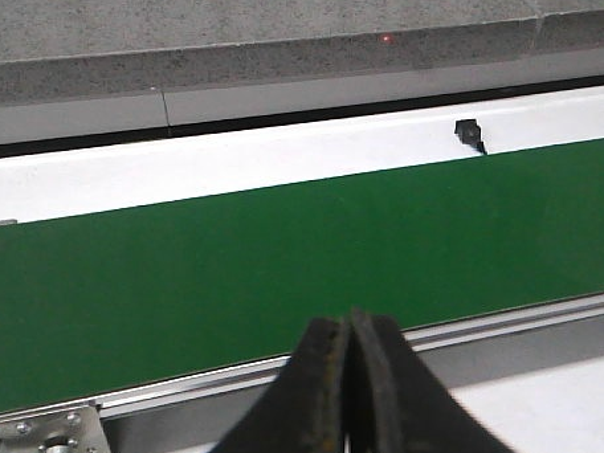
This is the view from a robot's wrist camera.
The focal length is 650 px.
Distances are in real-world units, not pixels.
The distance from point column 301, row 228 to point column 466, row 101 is 13.1 inches.
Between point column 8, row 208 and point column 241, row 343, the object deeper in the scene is point column 8, row 208.
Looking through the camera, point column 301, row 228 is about 17.6 inches away.
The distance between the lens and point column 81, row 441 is 14.6 inches.
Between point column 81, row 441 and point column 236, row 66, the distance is 14.0 inches.
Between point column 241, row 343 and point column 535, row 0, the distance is 19.1 inches.
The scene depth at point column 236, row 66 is 23.7 inches.
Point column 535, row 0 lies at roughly 25.5 inches from the camera.
